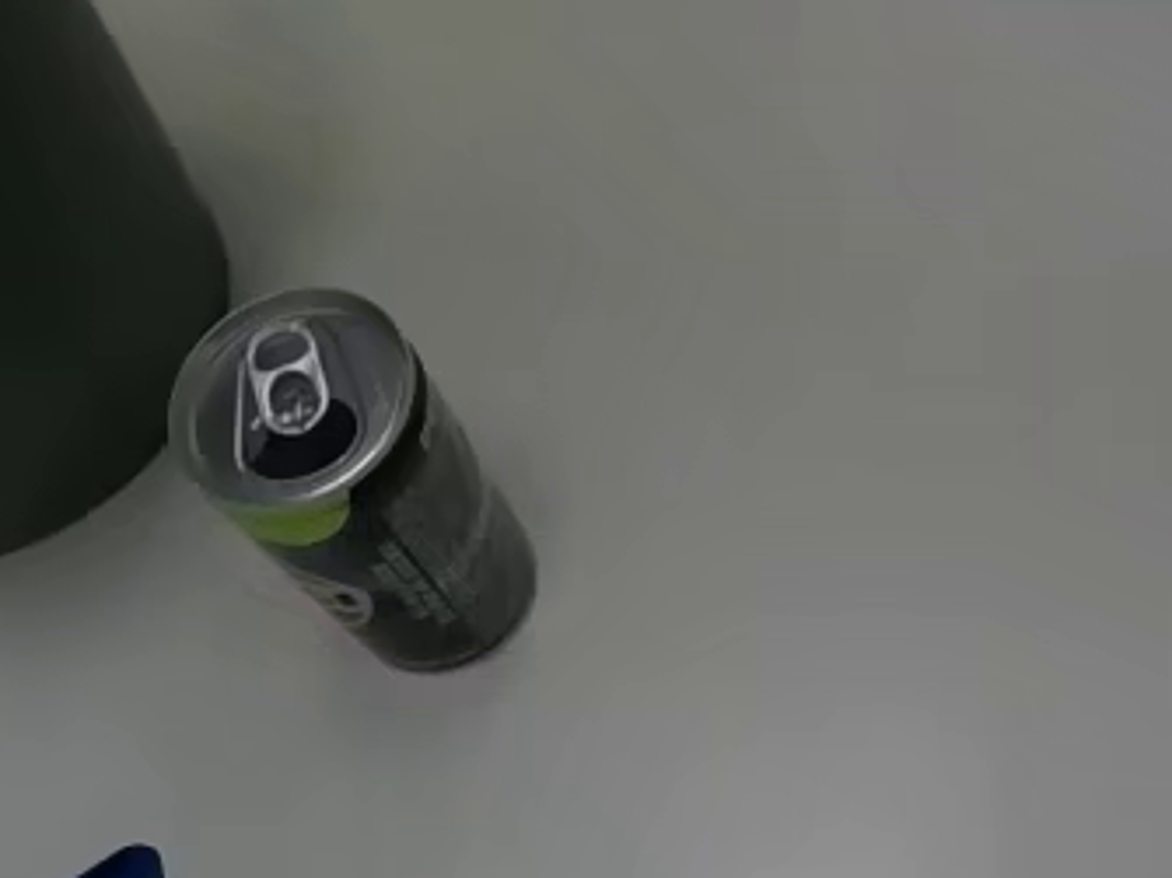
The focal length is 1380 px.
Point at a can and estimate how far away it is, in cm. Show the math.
Location: (320, 432)
Edges: (280, 562), (443, 399)
Span in pixels = sqrt((443 - 280)**2 + (562 - 399)**2) = 231 px
Physical span ~ 4.8 cm
Distance = focal length * physical span / span in pixels = 1380 * 4.8 / 231 = 28.7 cm
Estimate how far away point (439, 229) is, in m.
0.422
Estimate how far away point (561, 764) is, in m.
0.345
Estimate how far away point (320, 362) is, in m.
0.282
